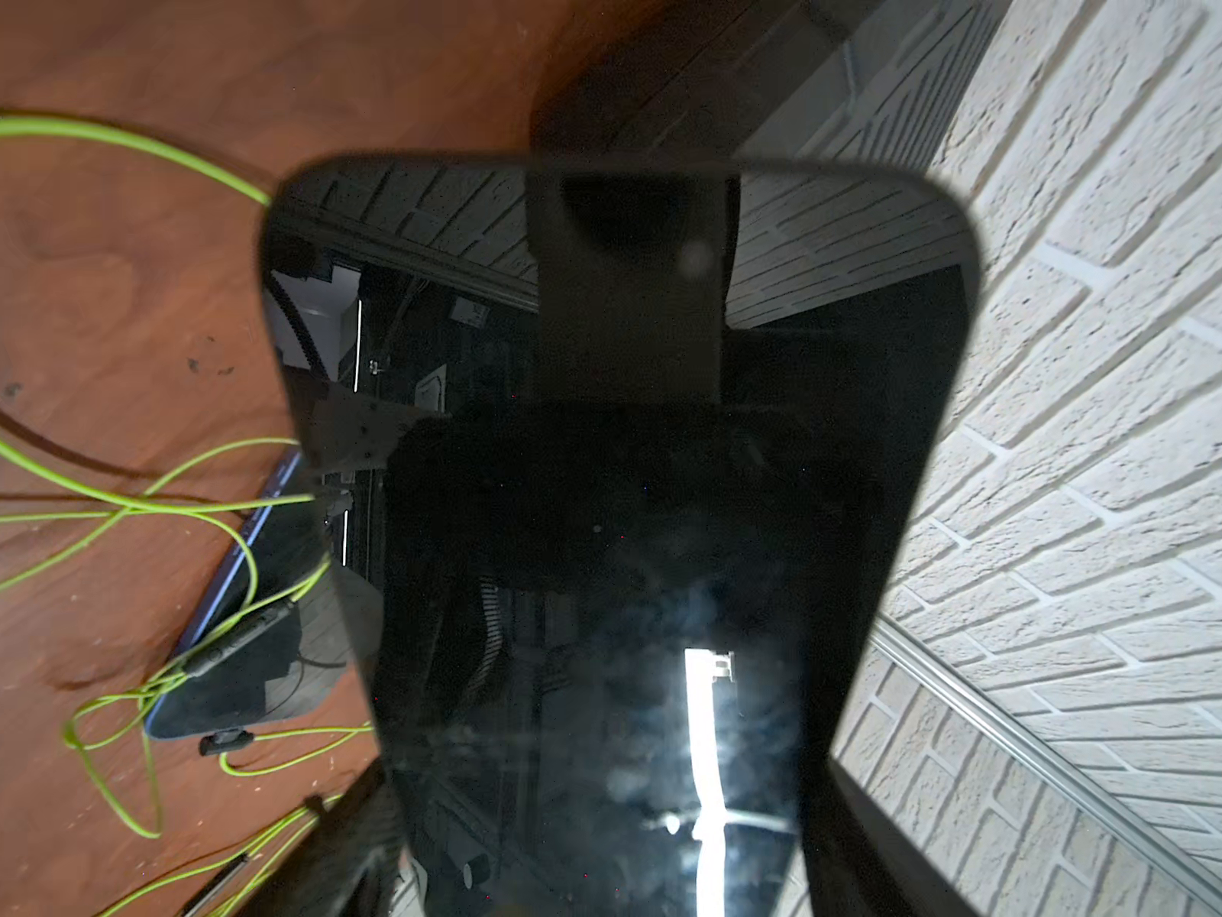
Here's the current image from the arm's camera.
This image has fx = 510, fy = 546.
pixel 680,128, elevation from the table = 0.06 m
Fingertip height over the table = 0.14 m
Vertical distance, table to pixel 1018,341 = 0.20 m
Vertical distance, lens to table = 0.14 m
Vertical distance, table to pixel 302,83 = 0.00 m
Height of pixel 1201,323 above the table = 0.27 m
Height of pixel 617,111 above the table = 0.04 m
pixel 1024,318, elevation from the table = 0.19 m
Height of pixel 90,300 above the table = 0.00 m
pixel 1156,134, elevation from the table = 0.18 m
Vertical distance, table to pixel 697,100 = 0.05 m
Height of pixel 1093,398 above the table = 0.26 m
